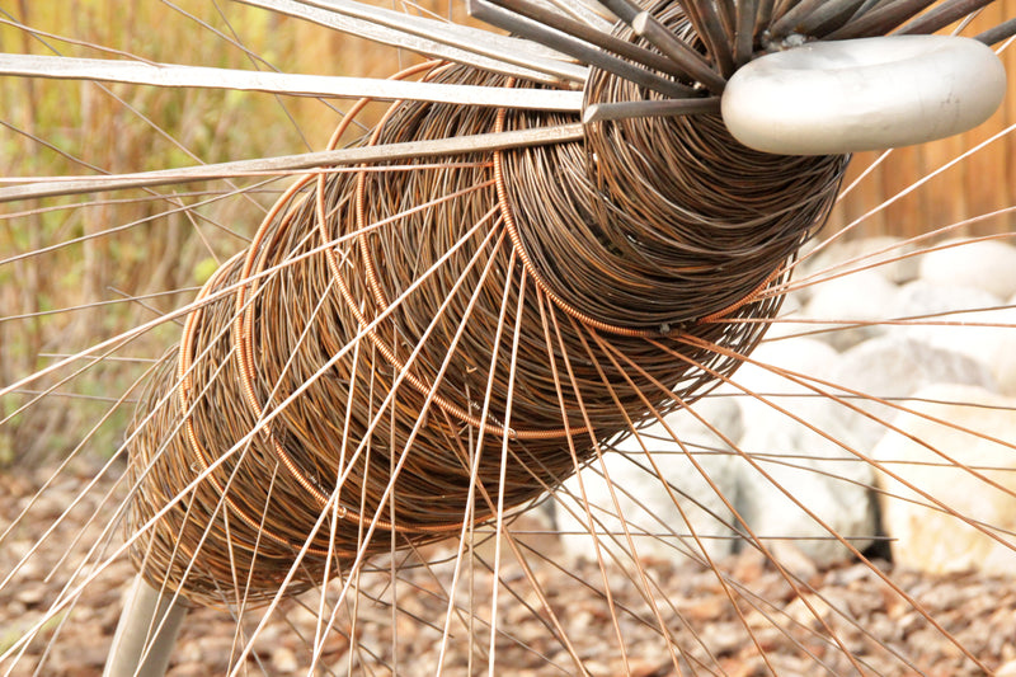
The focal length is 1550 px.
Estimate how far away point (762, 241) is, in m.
1.345
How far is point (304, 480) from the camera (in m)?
1.603
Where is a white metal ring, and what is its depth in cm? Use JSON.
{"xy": [862, 94], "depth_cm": 104.3}
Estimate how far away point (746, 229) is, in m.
1.309
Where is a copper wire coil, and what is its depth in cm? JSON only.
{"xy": [455, 335], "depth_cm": 139.4}
